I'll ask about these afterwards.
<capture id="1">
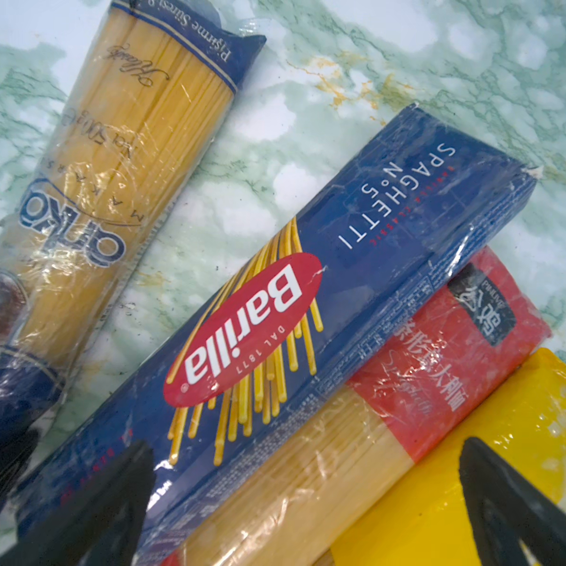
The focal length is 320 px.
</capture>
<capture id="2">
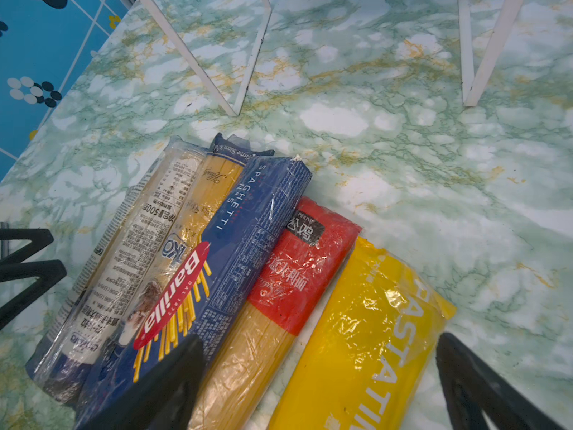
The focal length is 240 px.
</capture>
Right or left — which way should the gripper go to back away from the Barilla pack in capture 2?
Right
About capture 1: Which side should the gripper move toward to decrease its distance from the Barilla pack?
Right
